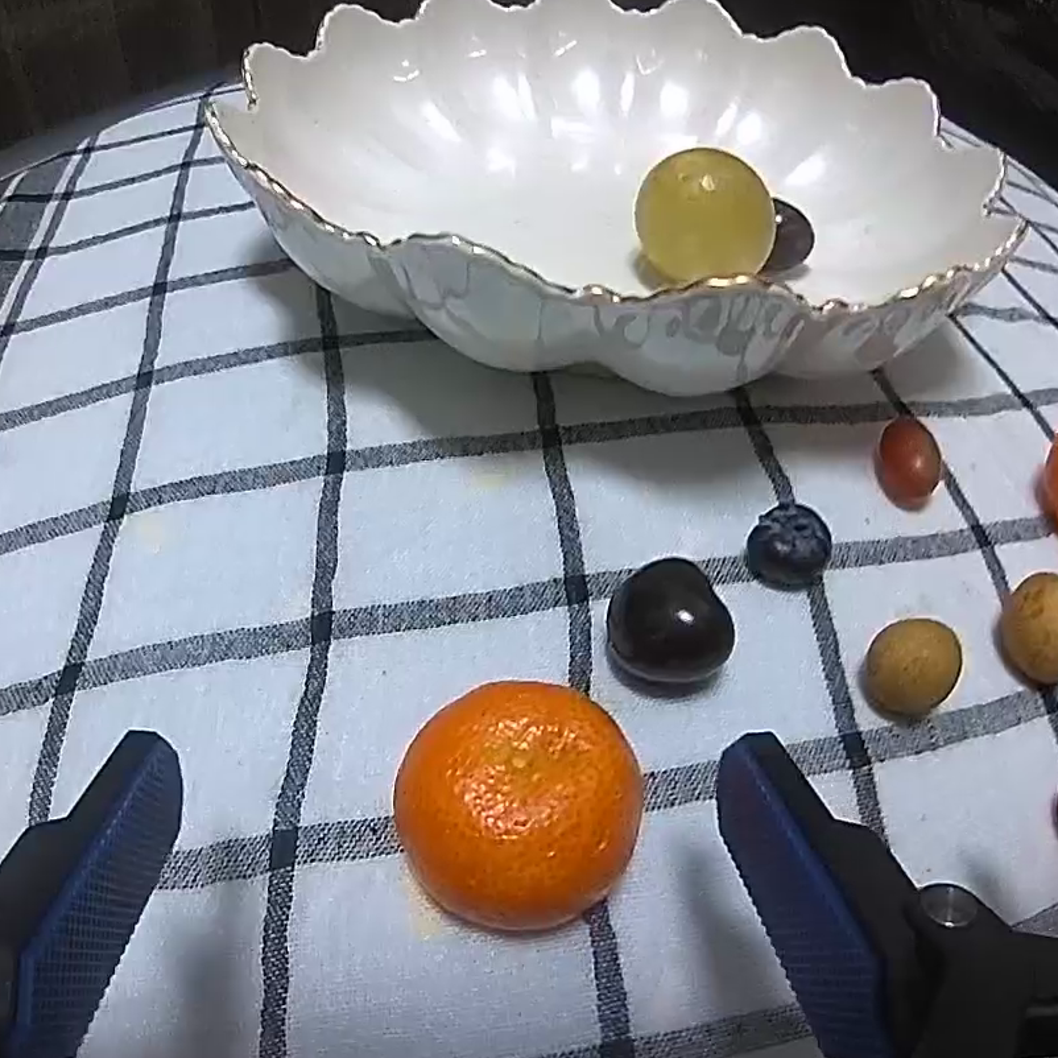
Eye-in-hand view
Operator: Would the yellow-green grape located at 703,214 have to move rightward in the picture to reach its centre?
Robot: no
Operator: If the camera rolled a full turn around its lens axis, which side of the image would the dark grape located at 792,234 be on, right or left?
Robot: right
